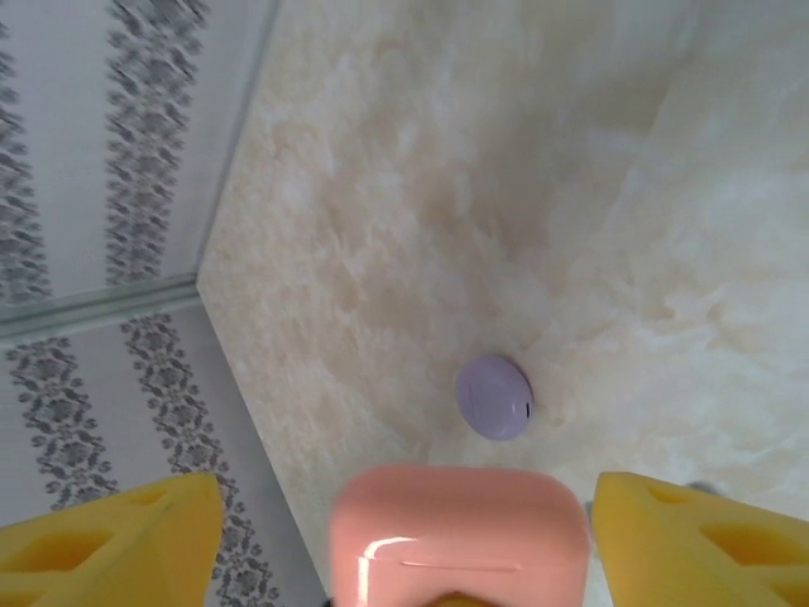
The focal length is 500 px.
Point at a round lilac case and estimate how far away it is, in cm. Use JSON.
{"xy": [493, 396], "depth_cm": 27.3}
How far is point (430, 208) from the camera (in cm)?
30.4
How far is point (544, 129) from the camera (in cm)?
23.2
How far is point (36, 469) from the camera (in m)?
0.595
